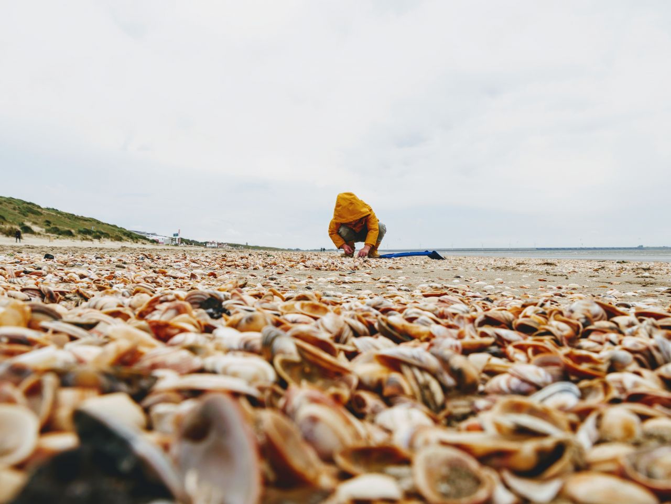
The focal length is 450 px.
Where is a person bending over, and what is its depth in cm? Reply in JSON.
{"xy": [356, 226], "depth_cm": 439.5}
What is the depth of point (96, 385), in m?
1.078
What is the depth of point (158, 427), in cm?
106.5
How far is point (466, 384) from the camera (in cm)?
121.9
